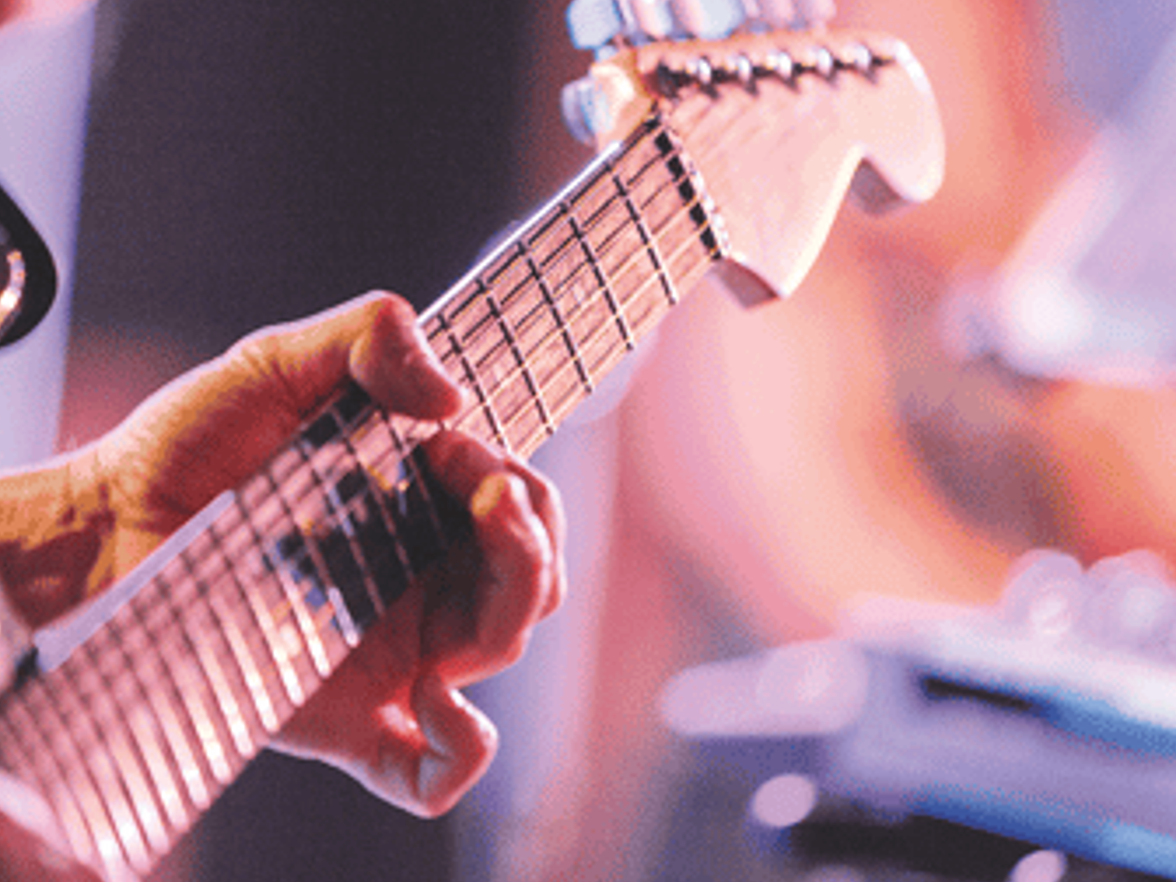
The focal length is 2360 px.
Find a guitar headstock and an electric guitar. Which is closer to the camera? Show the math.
Guitar headstock: pixel (761, 110), depth ≈ 72.1 cm
Electric guitar: pixel (344, 474), depth ≈ 63.4 cm
Comparison: 63.4 < 72.1
Closer: electric guitar
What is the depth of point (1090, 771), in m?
1.019
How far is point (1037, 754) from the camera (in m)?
1.044
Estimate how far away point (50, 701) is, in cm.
57.3
